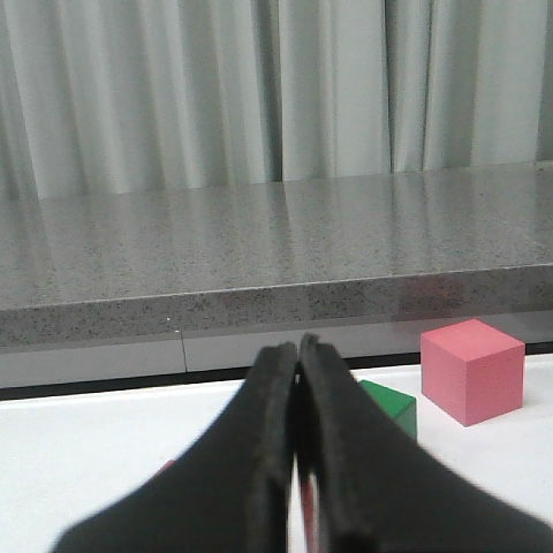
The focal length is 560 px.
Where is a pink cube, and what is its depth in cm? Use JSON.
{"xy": [472, 362], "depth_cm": 45.3}
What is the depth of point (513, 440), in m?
0.445
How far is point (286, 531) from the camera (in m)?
0.084
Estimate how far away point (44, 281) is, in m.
0.608
